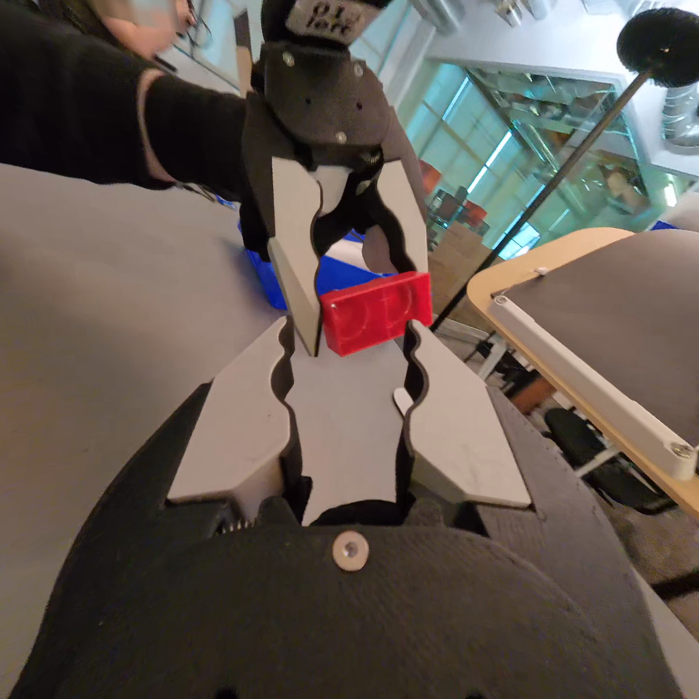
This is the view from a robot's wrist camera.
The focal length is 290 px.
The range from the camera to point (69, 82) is 18.9 centimetres.
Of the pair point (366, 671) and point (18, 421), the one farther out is point (18, 421).
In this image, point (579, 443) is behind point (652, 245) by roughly 106.6 centimetres.
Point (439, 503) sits 6.6 centimetres from the camera.
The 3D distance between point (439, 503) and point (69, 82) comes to 31.4 centimetres.
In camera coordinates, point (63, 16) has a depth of 128.5 centimetres.
